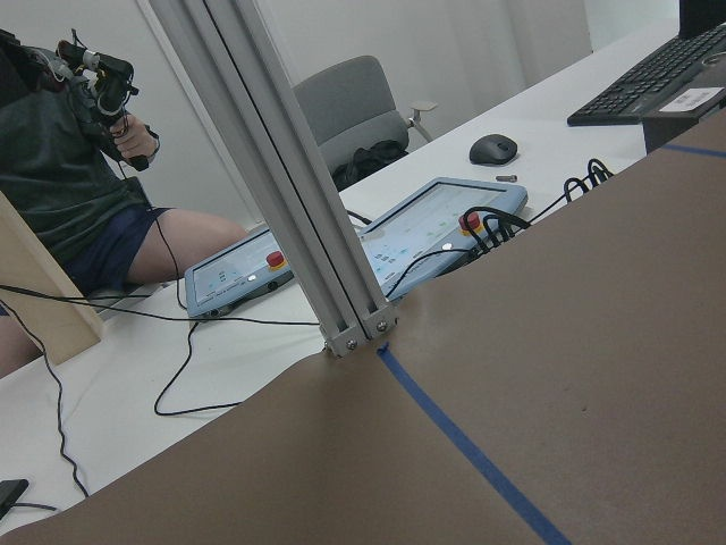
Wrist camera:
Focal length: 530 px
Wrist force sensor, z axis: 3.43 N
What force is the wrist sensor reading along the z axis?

3.43 N

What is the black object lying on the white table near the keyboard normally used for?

It is a computer mouse, used to move the pointer and click on things on a screen.

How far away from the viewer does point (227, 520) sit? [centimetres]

37.0 cm.

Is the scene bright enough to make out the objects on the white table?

Yes, the scene is lit well enough to see them clearly.

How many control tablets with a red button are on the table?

There are two of them.

